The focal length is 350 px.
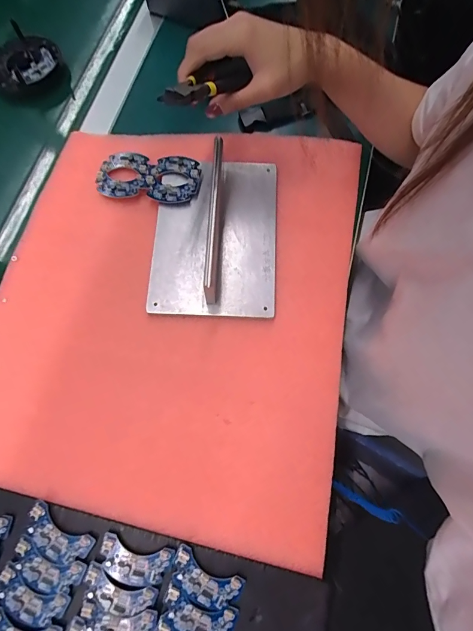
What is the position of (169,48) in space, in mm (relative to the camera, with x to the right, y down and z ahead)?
(-101, -402, 526)

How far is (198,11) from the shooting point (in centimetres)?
50.7

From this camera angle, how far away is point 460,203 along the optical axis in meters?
0.244

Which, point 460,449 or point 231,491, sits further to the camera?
point 231,491

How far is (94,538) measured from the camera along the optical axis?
0.319m

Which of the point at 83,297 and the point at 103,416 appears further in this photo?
the point at 83,297

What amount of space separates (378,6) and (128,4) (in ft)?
1.417

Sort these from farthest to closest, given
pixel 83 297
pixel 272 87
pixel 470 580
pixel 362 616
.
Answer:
pixel 362 616, pixel 83 297, pixel 272 87, pixel 470 580

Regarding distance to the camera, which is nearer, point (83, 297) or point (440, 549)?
point (440, 549)

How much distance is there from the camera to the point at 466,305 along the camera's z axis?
0.761 feet

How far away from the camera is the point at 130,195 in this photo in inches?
16.76

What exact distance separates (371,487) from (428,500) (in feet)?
0.935

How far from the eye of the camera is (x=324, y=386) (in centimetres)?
36.7

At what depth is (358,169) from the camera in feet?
1.505

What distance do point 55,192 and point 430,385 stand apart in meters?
0.455

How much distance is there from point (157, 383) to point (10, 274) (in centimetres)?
21.6

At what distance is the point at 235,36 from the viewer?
0.314m

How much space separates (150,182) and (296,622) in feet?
1.553

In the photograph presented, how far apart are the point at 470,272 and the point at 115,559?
1.207ft

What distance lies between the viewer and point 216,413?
0.363 m

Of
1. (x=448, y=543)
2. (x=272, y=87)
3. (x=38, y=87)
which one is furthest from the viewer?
(x=38, y=87)

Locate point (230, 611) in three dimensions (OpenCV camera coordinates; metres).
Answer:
(-0.005, 0.257, 0.304)

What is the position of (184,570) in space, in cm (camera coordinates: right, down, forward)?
(-4.7, 22.7, 31.0)
